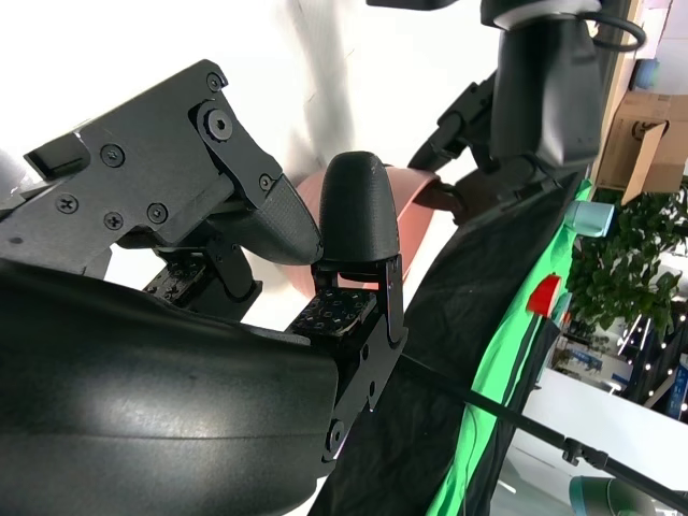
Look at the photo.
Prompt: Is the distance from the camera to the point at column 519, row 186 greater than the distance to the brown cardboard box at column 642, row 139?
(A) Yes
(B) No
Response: (B) No

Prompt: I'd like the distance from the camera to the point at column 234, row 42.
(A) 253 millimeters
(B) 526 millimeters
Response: (A) 253 millimeters

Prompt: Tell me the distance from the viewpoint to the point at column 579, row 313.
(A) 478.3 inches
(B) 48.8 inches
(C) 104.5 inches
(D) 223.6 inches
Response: (C) 104.5 inches

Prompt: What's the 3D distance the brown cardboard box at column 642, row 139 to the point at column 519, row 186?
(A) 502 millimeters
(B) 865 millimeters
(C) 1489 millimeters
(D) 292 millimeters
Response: (C) 1489 millimeters

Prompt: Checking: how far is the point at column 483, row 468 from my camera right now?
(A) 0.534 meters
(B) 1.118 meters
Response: (B) 1.118 meters

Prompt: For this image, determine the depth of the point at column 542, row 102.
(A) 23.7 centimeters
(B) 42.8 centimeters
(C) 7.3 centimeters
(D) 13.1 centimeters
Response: (A) 23.7 centimeters

